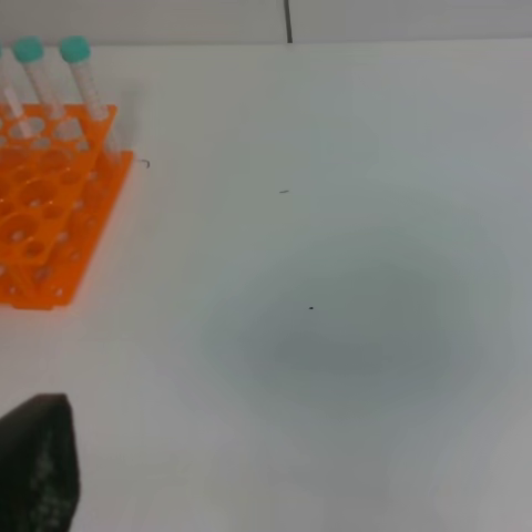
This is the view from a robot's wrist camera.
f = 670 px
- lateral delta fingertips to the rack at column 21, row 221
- Around 207 mm to the left.
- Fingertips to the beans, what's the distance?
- I don't see any beans in this image.
